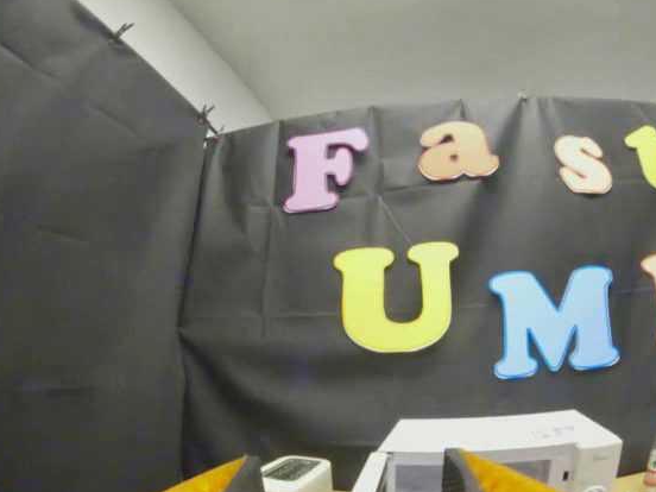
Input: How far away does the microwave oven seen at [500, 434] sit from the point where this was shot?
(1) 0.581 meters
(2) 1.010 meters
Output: (1)
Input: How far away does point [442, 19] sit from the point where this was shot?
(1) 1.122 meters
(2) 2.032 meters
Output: (2)
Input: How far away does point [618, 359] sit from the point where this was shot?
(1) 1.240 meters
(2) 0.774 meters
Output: (2)
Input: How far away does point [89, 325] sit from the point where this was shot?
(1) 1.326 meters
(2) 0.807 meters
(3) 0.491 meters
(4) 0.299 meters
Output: (2)
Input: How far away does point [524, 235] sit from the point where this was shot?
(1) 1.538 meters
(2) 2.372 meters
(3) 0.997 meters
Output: (3)
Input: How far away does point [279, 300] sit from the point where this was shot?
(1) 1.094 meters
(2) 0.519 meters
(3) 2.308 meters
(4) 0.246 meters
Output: (1)
